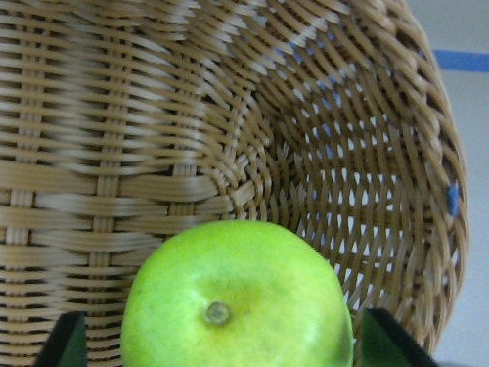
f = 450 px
Quick one: fingertip distance to the green apple? Measure in meters.
=> Distance is 0.014 meters.
